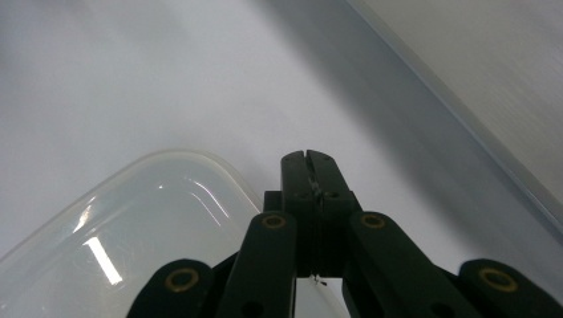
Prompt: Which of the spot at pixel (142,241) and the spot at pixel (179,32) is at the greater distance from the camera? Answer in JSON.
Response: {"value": "spot at pixel (179,32)"}

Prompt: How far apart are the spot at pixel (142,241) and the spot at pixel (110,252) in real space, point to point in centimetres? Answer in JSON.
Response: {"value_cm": 1.9}

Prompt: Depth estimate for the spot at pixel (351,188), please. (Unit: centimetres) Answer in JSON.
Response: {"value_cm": 16.2}

